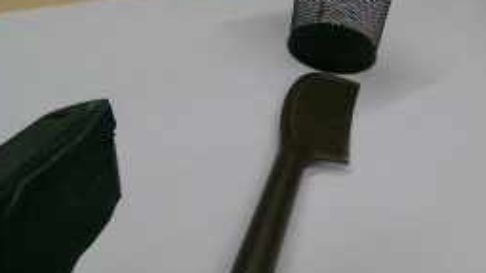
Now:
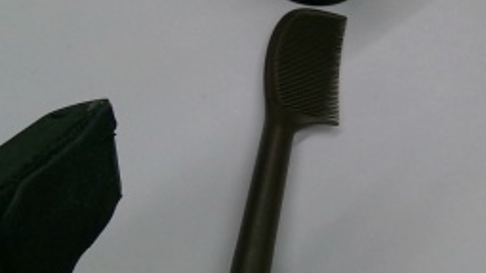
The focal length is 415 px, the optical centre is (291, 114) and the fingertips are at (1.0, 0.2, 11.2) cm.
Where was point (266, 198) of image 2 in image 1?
[275, 210]
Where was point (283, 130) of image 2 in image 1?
[295, 158]
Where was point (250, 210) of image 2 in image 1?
[258, 218]
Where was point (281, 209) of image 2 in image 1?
[287, 226]
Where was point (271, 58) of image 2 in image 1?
[288, 104]
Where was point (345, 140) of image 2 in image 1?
[355, 179]
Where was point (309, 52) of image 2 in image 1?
[324, 104]
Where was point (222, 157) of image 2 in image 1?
[233, 180]
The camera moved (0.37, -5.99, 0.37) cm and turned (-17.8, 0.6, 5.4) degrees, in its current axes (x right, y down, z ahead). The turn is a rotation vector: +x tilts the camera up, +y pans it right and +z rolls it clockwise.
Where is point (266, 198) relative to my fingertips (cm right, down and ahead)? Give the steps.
In image 1: (275, 210)
Lens distortion: small
Corrected for the turn = (275, 210) rotated by (17.8, -0.6, -5.4) degrees = (274, 81)
Disparity in y = 81 - 198 = -117 px
Pixels from centre = 81 - 114 = -33 px
Depth = (focal length * move down - pixels from centre * move ahead) / disparity = (415 * (-5.99) - (-33) * 0.37) / (-117) = (-2485.85 - (-12.21)) / (-117) = -2473.64 / (-117) = 21.1 cm
Right of the camera = (x - centre x) * depth / focal length = (266 - 291) * 21.1 / 415 = -1.3 cm
Down from the camera = (y - centre y) * depth / focal length = (198 - 114) * 21.1 / 415 = 4.3 cm
From the fingertips = (right, down, depth) - fingertips = (-1.3, 4.3, 21.1) - (1.0, 0.2, 11.2) = (-2.3, 4.1, 9.9) cm
Between the fingers? no
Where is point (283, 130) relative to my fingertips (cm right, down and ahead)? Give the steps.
In image 1: (295, 158)
Lens distortion: small
Corrected for the turn = (295, 158) rotated by (17.8, -0.6, -5.4) degrees = (289, 28)
Disparity in y = 28 - 130 = -102 px
Pixels from centre = 28 - 114 = -86 px
Depth = (focal length * move down - pixels from centre * move ahead) / disparity = (415 * (-5.99) - (-86) * 0.37) / (-102) = (-2485.85 - (-31.82)) / (-102) = -2454.03 / (-102) = 24.1 cm
Right of the camera = (x - centre x) * depth / focal length = (283 - 291) * 24.1 / 415 = -0.5 cm
Down from the camera = (y - centre y) * depth / focal length = (130 - 114) * 24.1 / 415 = 0.9 cm
From the fingertips = (right, down, depth) - fingertips = (-0.5, 0.9, 24.1) - (1.0, 0.2, 11.2) = (-1.5, 0.7, 12.9) cm
Between the fingers? no
